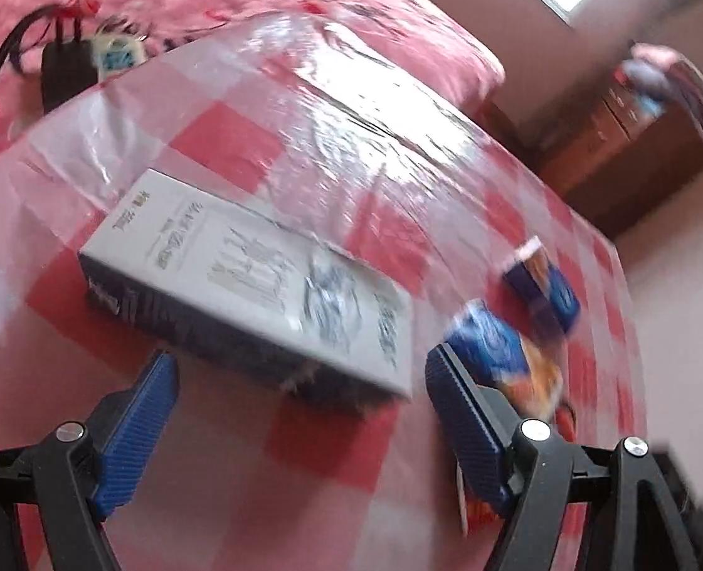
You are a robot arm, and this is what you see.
(1) I'd like to know the distance between the spot at pixel x=603, y=418 and the gray box @ x=244, y=281. In mm, please. No need to be exact.
Solution: 343 mm
(2) Does the spot at pixel x=603, y=418 lie farther from the camera than the spot at pixel x=253, y=464? (yes/no)
Solution: yes
(3) Tell me the distance between the camera and the gray box @ x=244, y=281. In mm, please. No need to be exact.
Solution: 130 mm
(4) Give me the range from the camera to the spot at pixel x=392, y=388. In mm, please. No need to be exact.
Solution: 142 mm
(5) Next: the spot at pixel x=611, y=223 or the spot at pixel x=332, y=341, which is closer to the camera?
Solution: the spot at pixel x=332, y=341
(6) Depth to the spot at pixel x=287, y=302, please. In mm, please. No need to be exact.
Solution: 136 mm
(7) Find the real distance, not the image one, between the spot at pixel x=332, y=341 and the spot at pixel x=301, y=307. In mm, please. No need to be exact.
Solution: 16 mm
(8) Tell me the distance from the viewpoint to the spot at pixel x=301, y=307. In mm, please. No need to be exact.
Solution: 138 mm
